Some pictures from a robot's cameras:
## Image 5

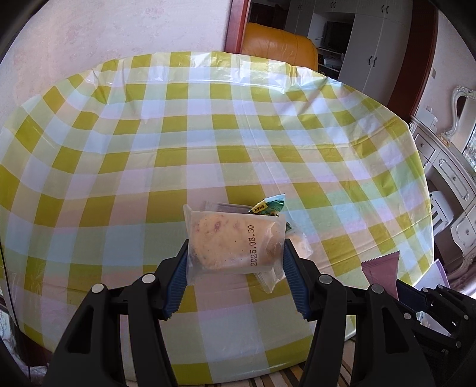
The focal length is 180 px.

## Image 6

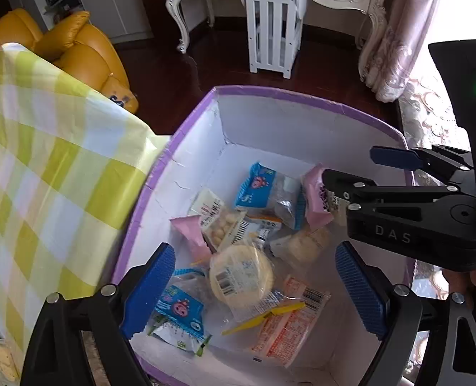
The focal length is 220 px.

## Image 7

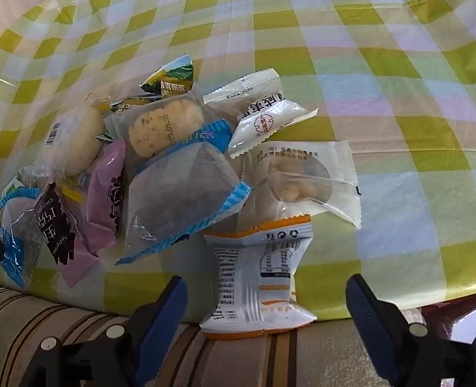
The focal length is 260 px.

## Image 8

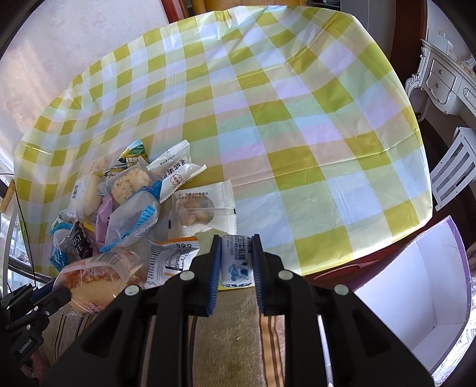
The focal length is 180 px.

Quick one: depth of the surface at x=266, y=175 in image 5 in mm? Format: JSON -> {"value_mm": 304}
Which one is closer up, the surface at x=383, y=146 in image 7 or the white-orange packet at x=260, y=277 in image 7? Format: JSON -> {"value": "white-orange packet at x=260, y=277 in image 7"}
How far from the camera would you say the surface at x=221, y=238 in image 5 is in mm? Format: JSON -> {"value_mm": 105}
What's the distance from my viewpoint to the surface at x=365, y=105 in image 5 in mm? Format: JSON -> {"value_mm": 388}
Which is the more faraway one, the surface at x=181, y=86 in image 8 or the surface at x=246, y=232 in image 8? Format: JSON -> {"value": "surface at x=181, y=86 in image 8"}
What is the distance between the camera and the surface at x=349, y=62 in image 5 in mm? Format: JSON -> {"value_mm": 1452}
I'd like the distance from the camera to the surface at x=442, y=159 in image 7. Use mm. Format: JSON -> {"value_mm": 149}
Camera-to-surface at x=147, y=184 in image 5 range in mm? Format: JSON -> {"value_mm": 258}
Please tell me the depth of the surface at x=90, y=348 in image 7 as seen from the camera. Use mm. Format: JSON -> {"value_mm": 61}
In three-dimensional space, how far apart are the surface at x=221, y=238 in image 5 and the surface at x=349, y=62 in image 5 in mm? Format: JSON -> {"value_mm": 2536}
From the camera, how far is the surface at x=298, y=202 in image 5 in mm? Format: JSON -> {"value_mm": 275}
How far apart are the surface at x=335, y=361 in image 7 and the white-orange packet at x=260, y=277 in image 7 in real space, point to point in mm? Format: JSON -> {"value_mm": 58}
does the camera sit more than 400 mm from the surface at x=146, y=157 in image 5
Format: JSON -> {"value": false}
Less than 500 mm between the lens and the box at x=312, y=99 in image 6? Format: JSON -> {"value": true}
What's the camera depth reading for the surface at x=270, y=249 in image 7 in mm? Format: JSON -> {"value_mm": 125}
